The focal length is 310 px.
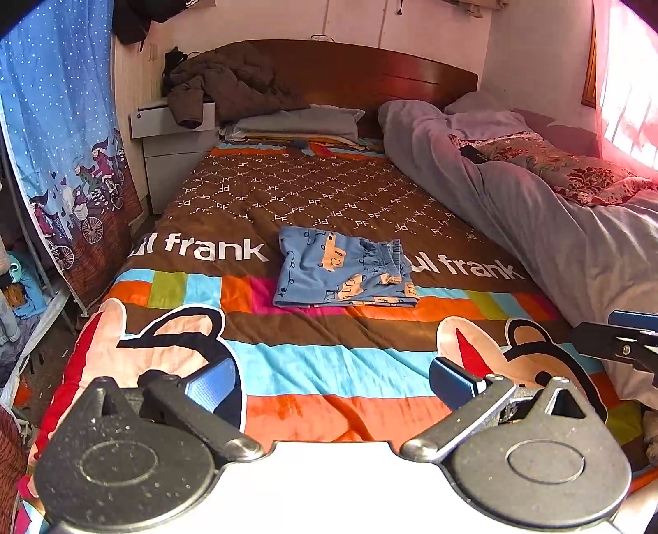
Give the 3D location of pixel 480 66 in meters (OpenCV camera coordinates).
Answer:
(0.990, -1.460, 1.459)

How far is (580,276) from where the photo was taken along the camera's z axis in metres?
0.426

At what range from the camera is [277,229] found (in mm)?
644

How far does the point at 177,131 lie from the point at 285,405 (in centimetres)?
130.0

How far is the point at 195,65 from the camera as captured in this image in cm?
110.0

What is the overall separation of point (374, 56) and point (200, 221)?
150.9cm

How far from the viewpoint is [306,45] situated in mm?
1316

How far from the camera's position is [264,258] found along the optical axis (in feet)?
1.878

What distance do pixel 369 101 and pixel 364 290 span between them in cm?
149.4

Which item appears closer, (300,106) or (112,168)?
(112,168)

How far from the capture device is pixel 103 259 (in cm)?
83.3

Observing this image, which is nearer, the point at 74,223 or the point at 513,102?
the point at 74,223

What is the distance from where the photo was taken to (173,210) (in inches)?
25.61

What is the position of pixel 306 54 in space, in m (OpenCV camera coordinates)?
(-0.143, -1.292, 1.343)

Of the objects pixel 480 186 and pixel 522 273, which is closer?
pixel 522 273

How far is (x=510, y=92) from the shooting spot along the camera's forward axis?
128.9cm

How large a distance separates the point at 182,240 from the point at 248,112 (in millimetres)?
963

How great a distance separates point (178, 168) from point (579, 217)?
1595mm

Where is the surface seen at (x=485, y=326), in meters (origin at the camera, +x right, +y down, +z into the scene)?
(0.270, 0.073, 0.489)

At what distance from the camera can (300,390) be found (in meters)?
0.358

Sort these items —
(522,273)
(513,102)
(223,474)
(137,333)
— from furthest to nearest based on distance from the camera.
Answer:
1. (513,102)
2. (522,273)
3. (137,333)
4. (223,474)

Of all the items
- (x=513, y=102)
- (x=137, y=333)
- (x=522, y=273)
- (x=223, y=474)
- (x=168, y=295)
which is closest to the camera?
(x=223, y=474)

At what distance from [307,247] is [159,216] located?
4.238ft
